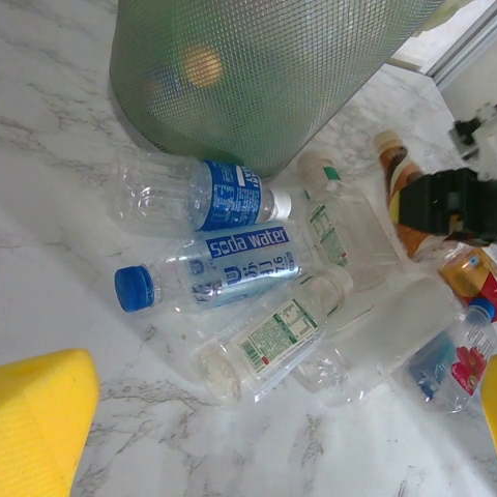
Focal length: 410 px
> Going by the image alone, is the blue cap located at [134, 284] on the right or the left of the white label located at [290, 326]?
a) right b) left
b
> So in this frame, is the white-labelled bottle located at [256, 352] off to the left or the right of the gripper?
a) right b) left
b
